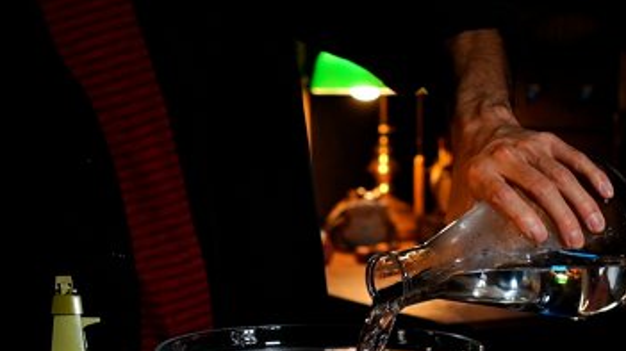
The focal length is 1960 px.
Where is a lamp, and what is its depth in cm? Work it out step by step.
Position in the image: (362, 202)
Edges: (345, 59), (378, 248)
Apparent span = √((378 - 345)² + (248 - 59)²) = 192 px
Real span ≈ 35.9 cm
Depth = focal length × real span / apparent span = 1960 × 35.9 / 192 = 366.5 cm
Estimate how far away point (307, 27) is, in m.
2.02
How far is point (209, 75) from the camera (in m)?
1.95
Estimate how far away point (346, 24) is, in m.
1.98
